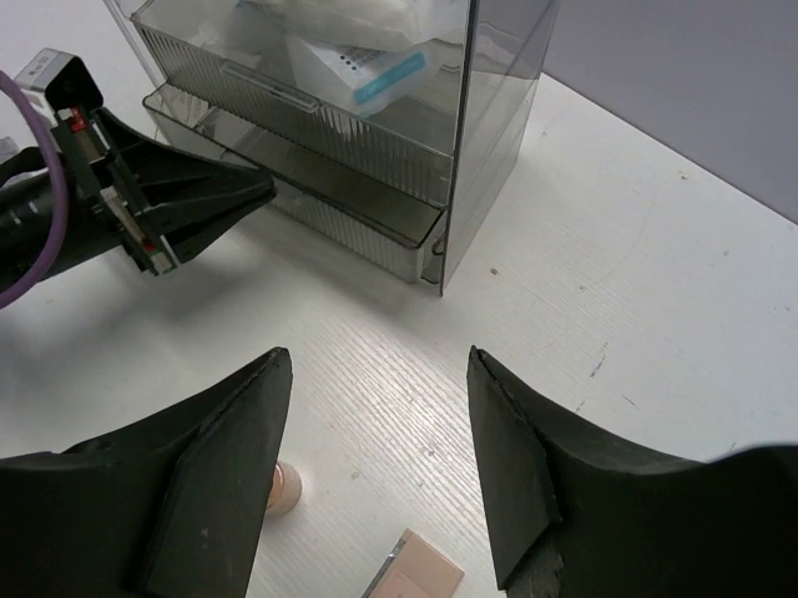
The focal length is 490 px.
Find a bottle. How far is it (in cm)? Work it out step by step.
Pixel: (283, 490)
Endpoints: (281, 515), (291, 465)
Size in pixels = sqrt((291 - 281)**2 + (515 - 465)**2) = 51 px
True size ~ 3.2 cm
Depth = focal length * true size / size in pixels = 490 * 3.2 / 51 = 30.7 cm
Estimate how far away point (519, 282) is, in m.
0.408
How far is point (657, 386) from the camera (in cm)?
36.8
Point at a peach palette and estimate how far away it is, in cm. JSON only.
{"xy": [418, 577], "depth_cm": 31.3}
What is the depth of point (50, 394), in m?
0.377
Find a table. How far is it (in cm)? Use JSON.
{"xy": [377, 361], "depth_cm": 38.2}
